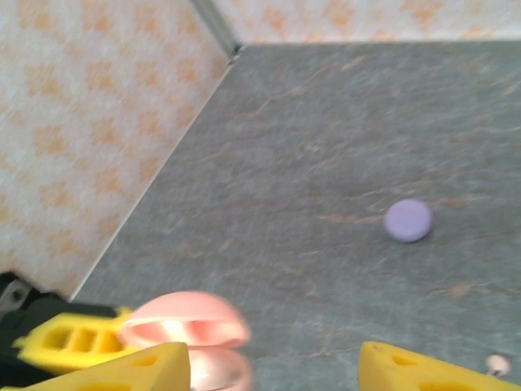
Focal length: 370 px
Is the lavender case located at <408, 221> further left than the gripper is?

no

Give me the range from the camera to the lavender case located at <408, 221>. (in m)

approx. 0.397m

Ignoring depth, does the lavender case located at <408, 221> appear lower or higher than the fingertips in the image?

higher

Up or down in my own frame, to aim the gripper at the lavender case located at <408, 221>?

down

